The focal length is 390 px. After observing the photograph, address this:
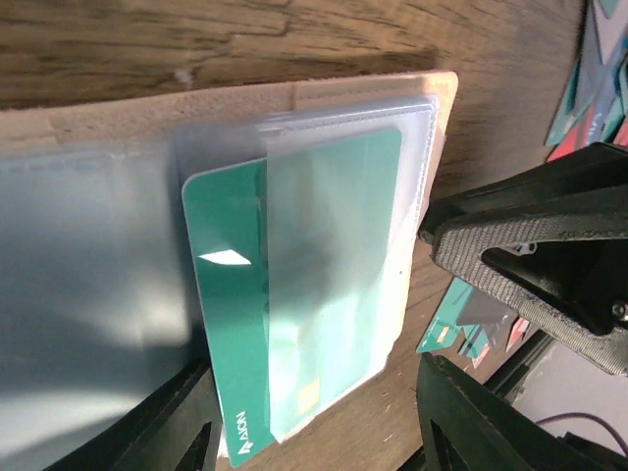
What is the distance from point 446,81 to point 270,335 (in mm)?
87

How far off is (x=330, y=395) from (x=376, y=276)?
1.78 inches

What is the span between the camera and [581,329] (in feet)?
0.42

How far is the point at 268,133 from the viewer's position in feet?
0.25

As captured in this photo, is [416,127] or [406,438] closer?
[416,127]

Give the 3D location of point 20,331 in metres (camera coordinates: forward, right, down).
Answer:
(0.064, -0.050, 0.016)

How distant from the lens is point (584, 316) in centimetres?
13.4

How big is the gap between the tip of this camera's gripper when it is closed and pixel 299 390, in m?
0.02

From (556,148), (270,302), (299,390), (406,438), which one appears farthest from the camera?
(406,438)

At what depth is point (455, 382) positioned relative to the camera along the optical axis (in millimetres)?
74

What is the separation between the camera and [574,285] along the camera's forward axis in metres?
0.16

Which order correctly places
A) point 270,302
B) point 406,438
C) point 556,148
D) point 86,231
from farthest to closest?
point 406,438 → point 556,148 → point 270,302 → point 86,231

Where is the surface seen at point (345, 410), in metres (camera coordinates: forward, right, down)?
(0.175, 0.013, 0.078)

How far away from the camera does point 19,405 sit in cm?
6.9

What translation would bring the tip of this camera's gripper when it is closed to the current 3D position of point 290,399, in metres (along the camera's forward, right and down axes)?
(0.018, -0.009, 0.013)

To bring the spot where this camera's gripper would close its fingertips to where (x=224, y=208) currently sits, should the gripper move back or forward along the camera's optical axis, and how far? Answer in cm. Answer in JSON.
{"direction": "back", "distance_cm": 2.2}

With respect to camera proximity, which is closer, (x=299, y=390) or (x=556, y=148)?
(x=299, y=390)

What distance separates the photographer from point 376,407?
0.657 ft

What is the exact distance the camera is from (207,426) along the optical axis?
8.5 cm

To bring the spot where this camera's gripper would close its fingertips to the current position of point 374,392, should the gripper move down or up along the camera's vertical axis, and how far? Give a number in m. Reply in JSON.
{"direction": "down", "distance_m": 0.041}

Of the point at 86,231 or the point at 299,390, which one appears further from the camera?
the point at 299,390

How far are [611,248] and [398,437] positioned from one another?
18.5cm

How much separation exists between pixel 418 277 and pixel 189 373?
112 millimetres

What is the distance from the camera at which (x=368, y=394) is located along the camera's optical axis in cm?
18.5

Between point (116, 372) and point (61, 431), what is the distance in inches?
0.59

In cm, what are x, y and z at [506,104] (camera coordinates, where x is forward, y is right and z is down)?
(15.5, 7.7, -5.5)

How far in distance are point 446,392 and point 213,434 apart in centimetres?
5.4
